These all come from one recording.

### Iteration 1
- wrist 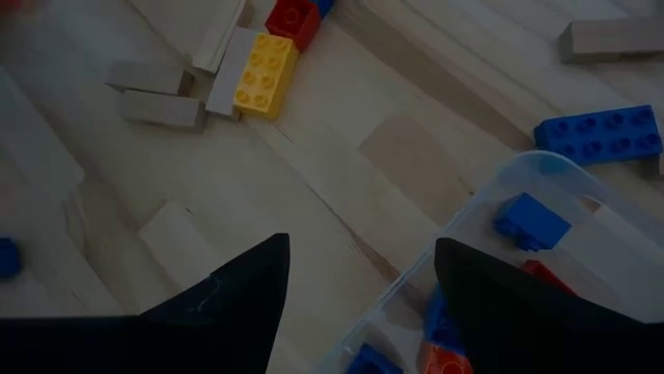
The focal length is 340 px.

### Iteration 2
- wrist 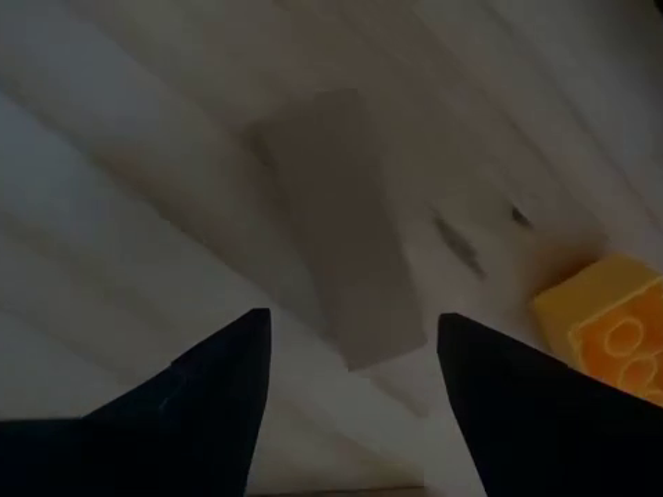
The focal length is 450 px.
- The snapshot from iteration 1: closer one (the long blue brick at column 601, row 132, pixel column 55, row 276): long blue brick at column 601, row 132
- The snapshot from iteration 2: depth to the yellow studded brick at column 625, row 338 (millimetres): 141
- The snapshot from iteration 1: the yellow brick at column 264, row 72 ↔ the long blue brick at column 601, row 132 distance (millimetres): 241
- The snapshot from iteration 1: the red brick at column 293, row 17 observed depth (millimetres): 268
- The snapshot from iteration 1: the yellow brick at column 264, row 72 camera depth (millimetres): 267
